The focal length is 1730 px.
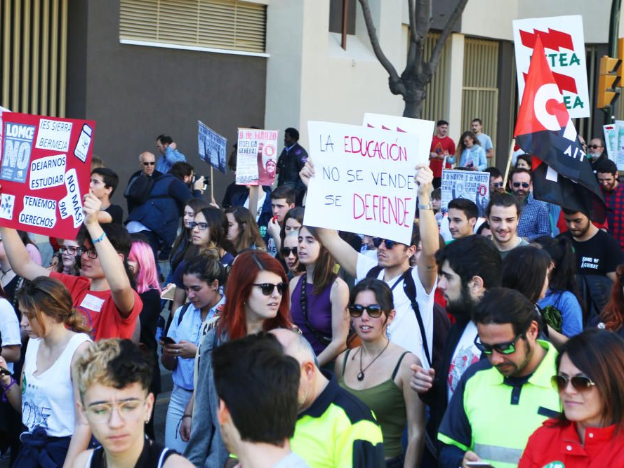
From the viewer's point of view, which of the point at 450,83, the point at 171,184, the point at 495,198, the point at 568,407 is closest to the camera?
the point at 568,407

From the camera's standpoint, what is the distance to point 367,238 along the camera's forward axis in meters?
14.6

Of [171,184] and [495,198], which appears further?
[171,184]

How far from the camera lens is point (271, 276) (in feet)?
25.9

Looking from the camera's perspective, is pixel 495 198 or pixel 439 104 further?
pixel 439 104

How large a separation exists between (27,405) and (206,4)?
76.7 feet

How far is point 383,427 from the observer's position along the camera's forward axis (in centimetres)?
809

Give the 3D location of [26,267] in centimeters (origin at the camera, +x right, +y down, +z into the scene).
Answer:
(-176, 21, 1067)

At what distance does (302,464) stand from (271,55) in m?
28.2

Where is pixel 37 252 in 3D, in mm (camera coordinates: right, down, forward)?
(-2085, 144, 13178)

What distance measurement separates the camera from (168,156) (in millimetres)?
27464

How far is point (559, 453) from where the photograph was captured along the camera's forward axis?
5769 mm

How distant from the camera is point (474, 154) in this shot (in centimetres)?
3209

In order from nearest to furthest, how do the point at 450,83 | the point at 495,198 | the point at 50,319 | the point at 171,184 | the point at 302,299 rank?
1. the point at 50,319
2. the point at 302,299
3. the point at 495,198
4. the point at 171,184
5. the point at 450,83

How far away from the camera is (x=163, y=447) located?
20.0ft

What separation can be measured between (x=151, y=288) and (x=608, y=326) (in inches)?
127

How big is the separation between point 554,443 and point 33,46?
21739 millimetres

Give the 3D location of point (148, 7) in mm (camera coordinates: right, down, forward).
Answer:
(-2780, -3854, 29480)

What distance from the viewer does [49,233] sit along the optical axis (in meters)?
10.6

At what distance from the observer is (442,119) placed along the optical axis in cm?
4076

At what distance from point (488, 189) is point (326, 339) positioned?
7933 mm

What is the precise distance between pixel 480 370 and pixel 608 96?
19.4 metres

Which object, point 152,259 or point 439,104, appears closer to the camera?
point 152,259
